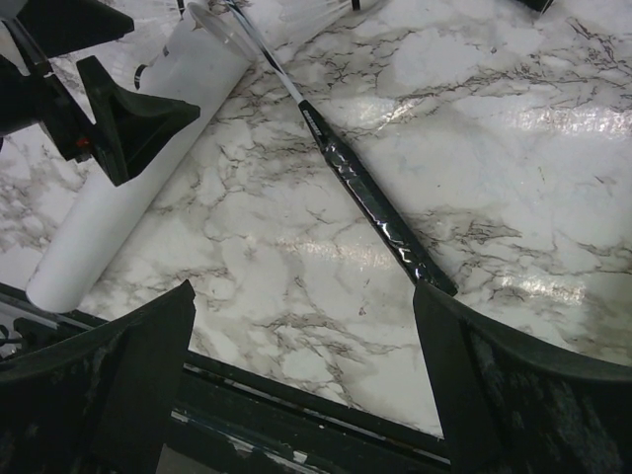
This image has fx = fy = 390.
If the gripper moved right, as seen from its wrist camera, would that carry it toward the white tube at (204, 59)?
No

Would a left-to-right scan of this photo reach the white tube at (204, 59) before the white shuttlecock at (308, 17)?
Yes

